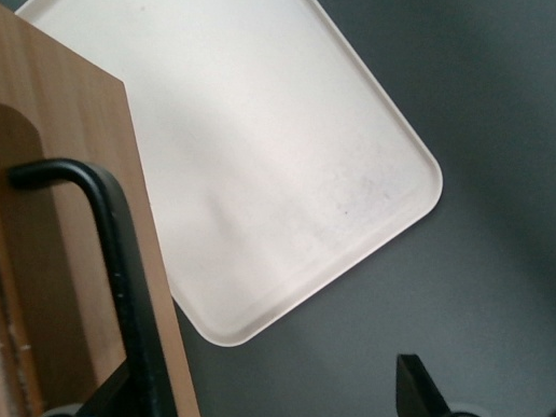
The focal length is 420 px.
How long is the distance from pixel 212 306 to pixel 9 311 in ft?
0.938

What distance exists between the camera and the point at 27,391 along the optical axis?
0.407ft

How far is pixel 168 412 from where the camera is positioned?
124 mm

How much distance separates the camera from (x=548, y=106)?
356 mm

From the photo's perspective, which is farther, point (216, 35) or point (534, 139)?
point (216, 35)

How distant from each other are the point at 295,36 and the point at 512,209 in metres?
0.252

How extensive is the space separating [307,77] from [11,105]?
0.911ft

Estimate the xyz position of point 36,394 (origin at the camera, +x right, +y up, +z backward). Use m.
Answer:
(-0.072, -0.056, -0.125)

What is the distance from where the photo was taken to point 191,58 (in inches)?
15.71

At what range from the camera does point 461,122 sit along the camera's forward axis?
1.203 feet

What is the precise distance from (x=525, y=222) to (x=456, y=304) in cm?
9.6

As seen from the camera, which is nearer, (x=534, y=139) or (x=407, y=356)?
(x=407, y=356)

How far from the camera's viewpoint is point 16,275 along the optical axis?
0.432 ft

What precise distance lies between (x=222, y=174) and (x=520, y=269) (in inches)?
11.37

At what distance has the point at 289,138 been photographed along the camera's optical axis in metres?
0.389

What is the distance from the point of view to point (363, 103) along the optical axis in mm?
378

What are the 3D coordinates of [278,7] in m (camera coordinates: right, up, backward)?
(0.001, 0.185, -0.386)

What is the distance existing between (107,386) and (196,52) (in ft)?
1.124

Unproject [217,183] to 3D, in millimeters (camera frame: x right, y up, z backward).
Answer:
(-58, 23, -400)

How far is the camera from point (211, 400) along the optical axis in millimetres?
410

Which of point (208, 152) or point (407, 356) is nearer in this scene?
point (407, 356)
